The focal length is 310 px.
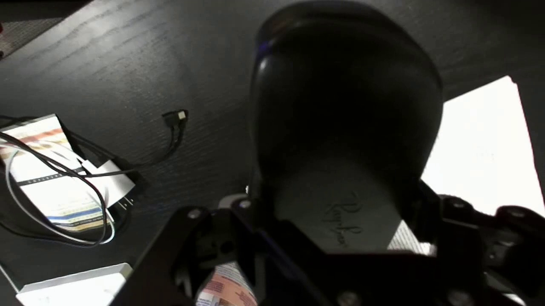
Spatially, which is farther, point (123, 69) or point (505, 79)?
point (123, 69)

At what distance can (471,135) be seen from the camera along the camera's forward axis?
305 millimetres

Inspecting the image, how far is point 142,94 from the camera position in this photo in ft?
1.096

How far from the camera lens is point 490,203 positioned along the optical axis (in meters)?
0.335

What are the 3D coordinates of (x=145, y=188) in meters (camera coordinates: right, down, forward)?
(-0.161, 0.043, 0.389)

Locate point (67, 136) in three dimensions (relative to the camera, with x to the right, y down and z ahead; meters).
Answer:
(-0.243, -0.021, 0.369)

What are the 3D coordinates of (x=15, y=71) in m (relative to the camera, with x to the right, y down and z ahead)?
(-0.281, -0.089, 0.340)

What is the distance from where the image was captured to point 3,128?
1.203 feet

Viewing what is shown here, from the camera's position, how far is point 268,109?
11.0cm

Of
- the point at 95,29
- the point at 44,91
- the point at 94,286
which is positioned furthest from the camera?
the point at 94,286

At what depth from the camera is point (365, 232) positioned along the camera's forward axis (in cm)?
15.2

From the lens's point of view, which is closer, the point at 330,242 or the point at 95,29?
the point at 330,242

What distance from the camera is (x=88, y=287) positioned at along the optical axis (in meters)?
0.473

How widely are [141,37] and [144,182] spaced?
172mm

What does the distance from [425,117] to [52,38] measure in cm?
36.4

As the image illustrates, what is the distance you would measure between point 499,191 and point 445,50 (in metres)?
0.163

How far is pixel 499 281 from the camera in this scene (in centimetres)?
11.5

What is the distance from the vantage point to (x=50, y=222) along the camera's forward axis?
1.404ft

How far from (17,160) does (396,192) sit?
43.9 cm

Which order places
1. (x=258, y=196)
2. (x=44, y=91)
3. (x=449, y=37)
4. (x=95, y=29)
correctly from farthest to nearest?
(x=44, y=91), (x=95, y=29), (x=449, y=37), (x=258, y=196)

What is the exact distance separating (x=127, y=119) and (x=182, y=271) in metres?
0.305

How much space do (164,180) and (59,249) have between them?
22.4 centimetres

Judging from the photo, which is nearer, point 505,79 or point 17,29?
point 505,79
